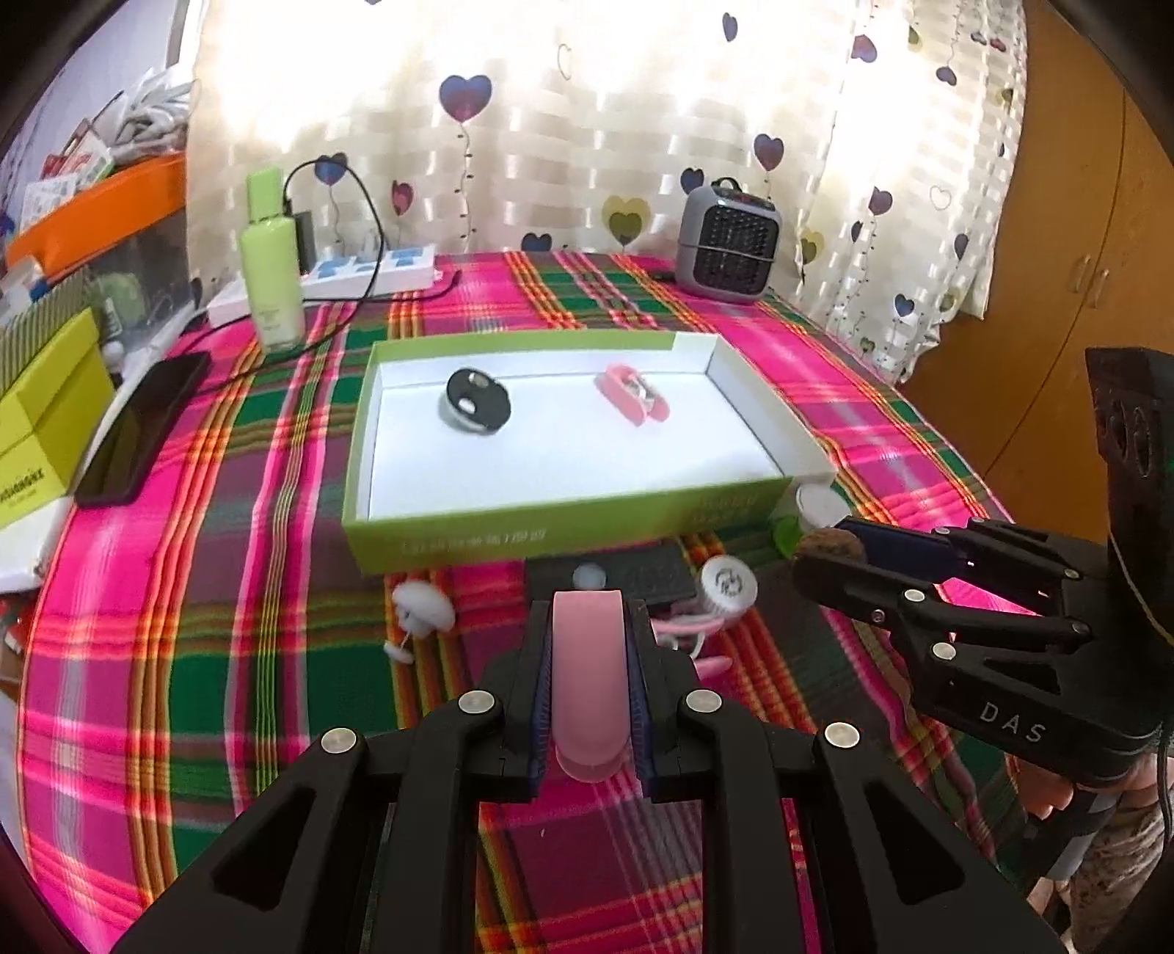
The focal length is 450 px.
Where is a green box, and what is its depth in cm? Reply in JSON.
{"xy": [569, 478], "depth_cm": 23.4}
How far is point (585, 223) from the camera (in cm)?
54.6
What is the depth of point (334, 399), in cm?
25.6
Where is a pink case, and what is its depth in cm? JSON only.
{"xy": [588, 650], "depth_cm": 10.4}
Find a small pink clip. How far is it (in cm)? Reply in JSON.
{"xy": [621, 382], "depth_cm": 27.9}
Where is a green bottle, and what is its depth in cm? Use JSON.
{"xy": [271, 273], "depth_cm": 25.0}
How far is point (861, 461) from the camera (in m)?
0.289
